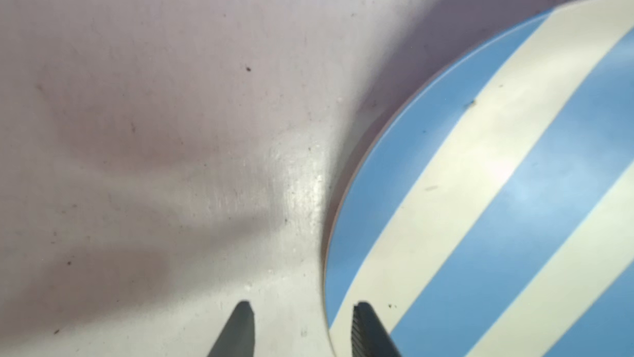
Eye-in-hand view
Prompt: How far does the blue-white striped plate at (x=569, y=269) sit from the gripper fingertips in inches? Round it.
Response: 4 inches

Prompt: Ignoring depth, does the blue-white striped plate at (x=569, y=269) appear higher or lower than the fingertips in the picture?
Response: higher

